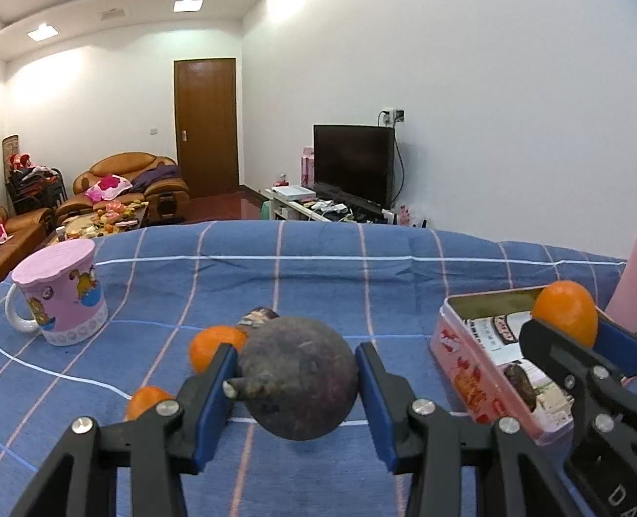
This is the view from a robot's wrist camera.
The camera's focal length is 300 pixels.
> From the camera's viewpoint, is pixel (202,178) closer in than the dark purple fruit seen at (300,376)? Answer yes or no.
No.
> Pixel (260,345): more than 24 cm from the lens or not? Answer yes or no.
No.
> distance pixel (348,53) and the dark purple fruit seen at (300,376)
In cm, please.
221.6 cm.
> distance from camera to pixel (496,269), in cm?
30.6 cm.
